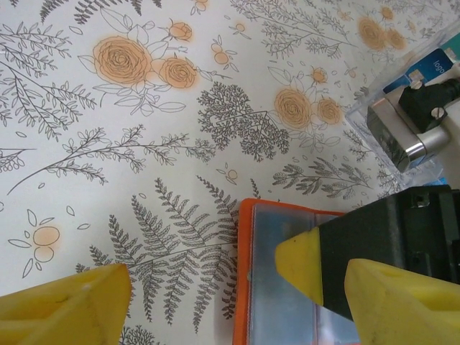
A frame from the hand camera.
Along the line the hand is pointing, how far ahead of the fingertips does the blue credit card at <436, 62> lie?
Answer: About 18 centimeters
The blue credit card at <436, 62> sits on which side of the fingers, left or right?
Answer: Right
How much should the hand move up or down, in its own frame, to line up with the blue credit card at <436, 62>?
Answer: Up 5 centimeters
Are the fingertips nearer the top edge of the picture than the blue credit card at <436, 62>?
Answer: No
